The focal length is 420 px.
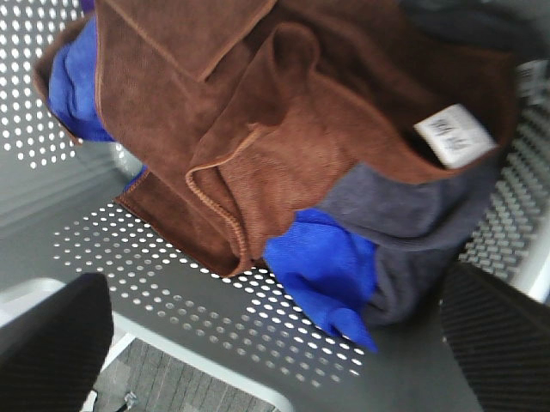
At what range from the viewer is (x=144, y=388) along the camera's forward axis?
169.7 cm

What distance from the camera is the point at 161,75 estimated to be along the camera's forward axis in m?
0.330

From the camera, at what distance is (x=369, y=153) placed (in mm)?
276

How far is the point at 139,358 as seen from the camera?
1.649 metres

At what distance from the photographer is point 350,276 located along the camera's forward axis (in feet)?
1.044

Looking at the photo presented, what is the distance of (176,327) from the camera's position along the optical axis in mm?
287

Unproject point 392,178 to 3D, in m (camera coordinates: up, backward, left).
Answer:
(0.006, -0.259, -0.073)

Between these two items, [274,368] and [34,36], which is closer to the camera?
[274,368]

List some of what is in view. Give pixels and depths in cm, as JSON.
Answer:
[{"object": "grey cloth", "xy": [412, 223], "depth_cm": 27.9}, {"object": "towel", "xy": [259, 112], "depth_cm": 28.1}]

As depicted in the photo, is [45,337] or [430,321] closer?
[45,337]

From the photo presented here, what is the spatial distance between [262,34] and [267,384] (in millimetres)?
223

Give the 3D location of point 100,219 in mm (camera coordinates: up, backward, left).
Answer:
(-28, -369, 150)

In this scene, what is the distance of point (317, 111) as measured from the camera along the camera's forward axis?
11.17 inches

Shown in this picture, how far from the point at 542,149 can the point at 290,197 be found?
154mm

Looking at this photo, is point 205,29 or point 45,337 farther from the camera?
point 205,29

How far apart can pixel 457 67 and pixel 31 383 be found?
0.880ft

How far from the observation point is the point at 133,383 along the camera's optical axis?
5.611 feet

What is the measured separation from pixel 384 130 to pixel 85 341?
0.654ft
